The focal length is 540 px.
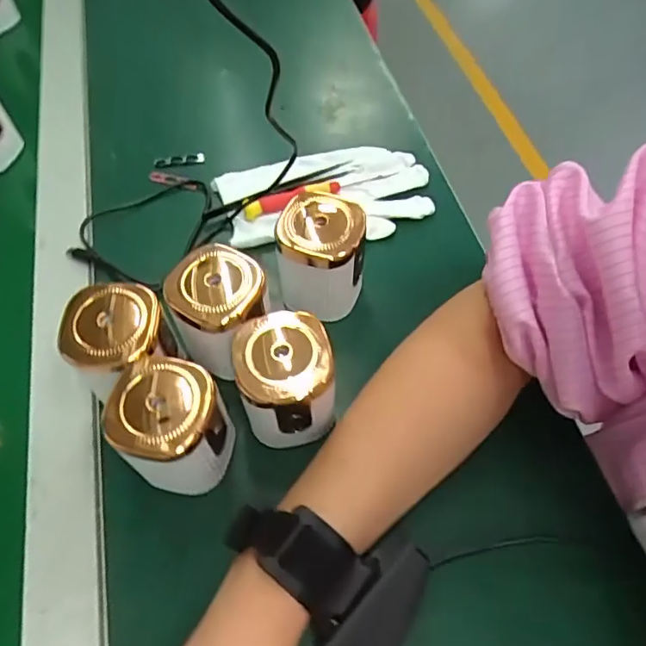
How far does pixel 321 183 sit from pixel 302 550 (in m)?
0.296

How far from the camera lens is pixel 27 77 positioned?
0.609 meters

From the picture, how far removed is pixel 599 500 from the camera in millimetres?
320

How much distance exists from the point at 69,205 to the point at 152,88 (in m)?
0.446

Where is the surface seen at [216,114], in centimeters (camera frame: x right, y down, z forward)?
(-15.3, -30.0, 77.4)

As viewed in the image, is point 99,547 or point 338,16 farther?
point 338,16

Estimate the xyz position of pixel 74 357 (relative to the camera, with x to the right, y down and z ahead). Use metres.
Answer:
(-0.135, 0.018, 0.292)

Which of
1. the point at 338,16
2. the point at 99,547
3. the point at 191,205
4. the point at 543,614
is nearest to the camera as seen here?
the point at 543,614

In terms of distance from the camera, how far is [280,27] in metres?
0.684

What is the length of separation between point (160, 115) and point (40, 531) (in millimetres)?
687

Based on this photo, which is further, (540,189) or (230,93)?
(230,93)

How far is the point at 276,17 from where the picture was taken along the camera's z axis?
0.659 metres

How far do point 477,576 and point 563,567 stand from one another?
4.5cm

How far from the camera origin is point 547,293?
0.853 feet

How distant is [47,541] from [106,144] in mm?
334

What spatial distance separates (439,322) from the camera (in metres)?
0.324

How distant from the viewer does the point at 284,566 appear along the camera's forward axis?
25.0 cm

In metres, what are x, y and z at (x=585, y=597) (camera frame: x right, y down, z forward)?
(0.135, 0.141, 0.277)

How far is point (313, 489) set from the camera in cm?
27.9

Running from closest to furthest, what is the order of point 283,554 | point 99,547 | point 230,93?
point 283,554 → point 99,547 → point 230,93

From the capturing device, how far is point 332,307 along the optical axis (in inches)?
14.64

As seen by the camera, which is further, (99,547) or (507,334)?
(99,547)

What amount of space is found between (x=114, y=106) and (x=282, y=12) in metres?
0.362
